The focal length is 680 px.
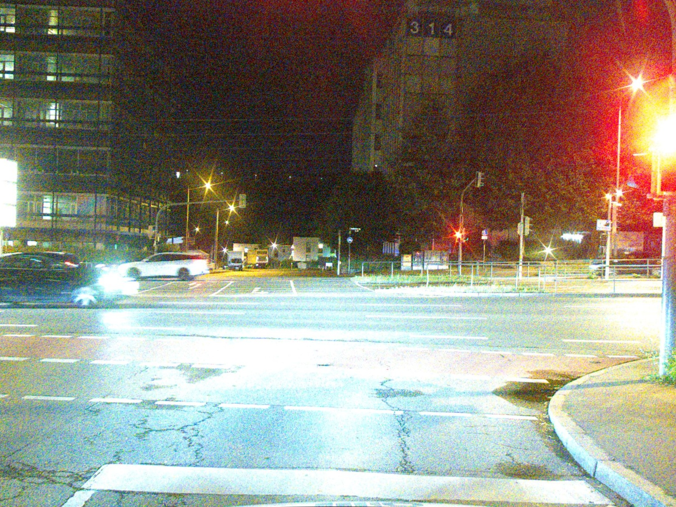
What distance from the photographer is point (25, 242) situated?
60.1 meters

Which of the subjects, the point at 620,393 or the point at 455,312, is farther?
the point at 455,312

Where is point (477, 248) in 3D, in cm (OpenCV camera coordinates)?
(1194, -43, 5846)

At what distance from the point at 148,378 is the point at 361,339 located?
5113mm

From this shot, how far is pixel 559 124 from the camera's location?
5219cm

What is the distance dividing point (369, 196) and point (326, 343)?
4673 centimetres

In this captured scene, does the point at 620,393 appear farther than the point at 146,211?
No

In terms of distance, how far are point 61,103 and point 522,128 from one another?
3877 centimetres

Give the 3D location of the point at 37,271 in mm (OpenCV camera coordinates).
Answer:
(-8118, 459, 18370)

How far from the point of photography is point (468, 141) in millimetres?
56506

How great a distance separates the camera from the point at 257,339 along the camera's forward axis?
12.2 meters

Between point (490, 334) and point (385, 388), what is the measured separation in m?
6.16

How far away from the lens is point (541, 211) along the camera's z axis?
53.1 meters

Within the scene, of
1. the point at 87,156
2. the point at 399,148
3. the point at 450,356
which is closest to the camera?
the point at 450,356

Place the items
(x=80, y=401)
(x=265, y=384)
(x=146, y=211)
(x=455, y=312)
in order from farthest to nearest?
1. (x=146, y=211)
2. (x=455, y=312)
3. (x=265, y=384)
4. (x=80, y=401)

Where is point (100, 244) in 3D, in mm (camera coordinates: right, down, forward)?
(-20714, -702, 59288)

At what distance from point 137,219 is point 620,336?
60.2 m

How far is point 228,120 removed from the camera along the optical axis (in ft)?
90.6

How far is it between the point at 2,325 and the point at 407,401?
1012cm

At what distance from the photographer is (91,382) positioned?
7.97 metres

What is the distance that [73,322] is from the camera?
1460 cm

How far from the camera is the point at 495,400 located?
7.59 meters

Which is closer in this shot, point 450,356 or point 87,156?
point 450,356
